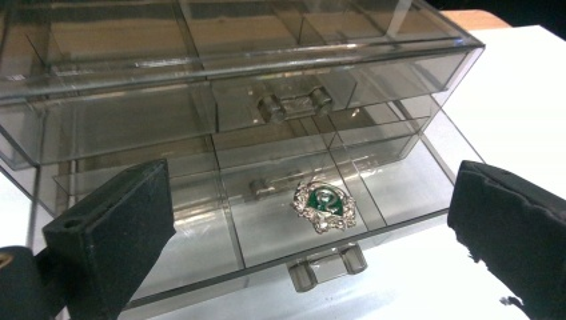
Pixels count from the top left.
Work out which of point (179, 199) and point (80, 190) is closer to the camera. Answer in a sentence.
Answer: Point (80, 190) sits closer.
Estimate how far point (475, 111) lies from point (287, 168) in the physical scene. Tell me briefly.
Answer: Estimated: 237 millimeters.
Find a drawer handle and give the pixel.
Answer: (327, 264)
